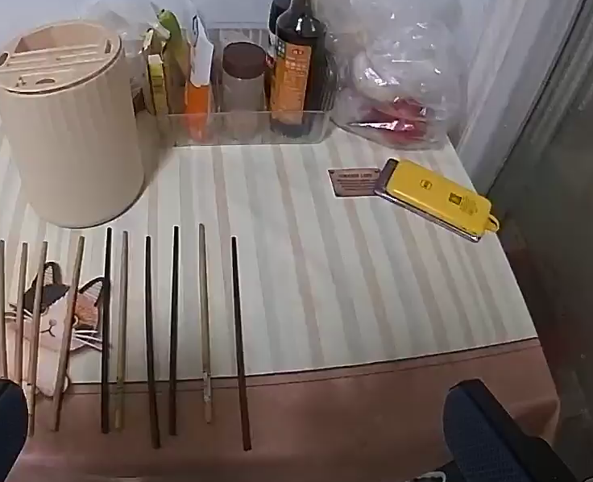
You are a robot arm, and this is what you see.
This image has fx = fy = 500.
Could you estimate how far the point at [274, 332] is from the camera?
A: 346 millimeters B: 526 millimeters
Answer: B: 526 millimeters
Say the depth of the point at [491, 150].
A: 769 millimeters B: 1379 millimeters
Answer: A: 769 millimeters
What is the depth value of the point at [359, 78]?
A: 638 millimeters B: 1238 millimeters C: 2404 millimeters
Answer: A: 638 millimeters
